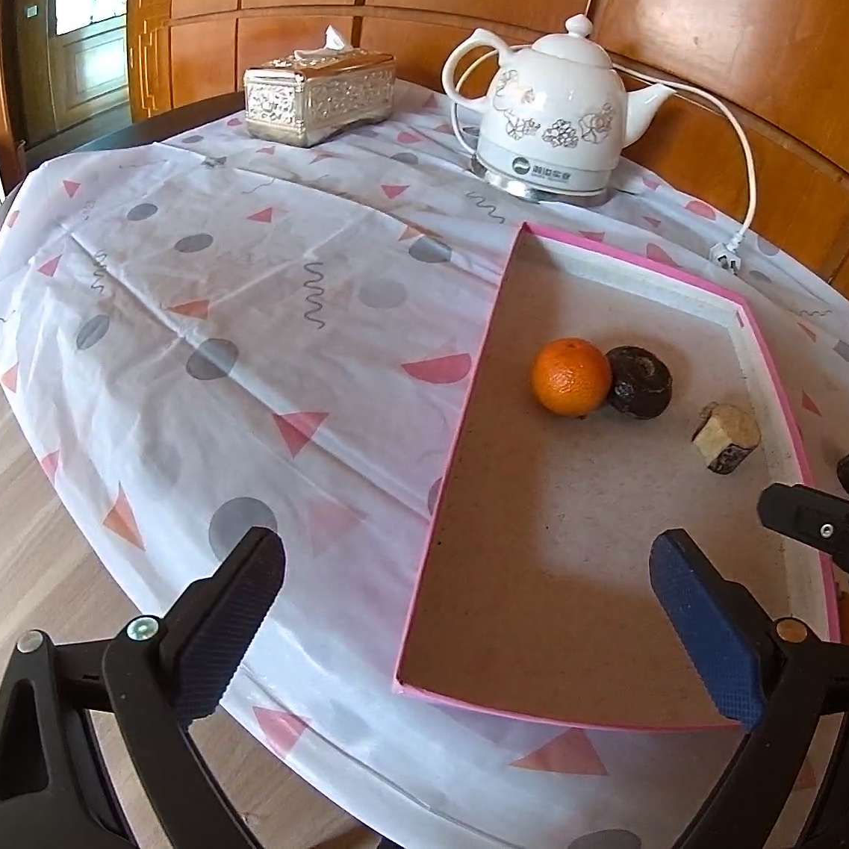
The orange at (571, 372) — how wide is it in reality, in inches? 1.5 inches, roughly.
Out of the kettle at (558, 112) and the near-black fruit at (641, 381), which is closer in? The near-black fruit sits closer.
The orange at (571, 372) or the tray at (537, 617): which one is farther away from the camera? That's the orange.
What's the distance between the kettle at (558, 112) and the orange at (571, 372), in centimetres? approx 28.6 centimetres
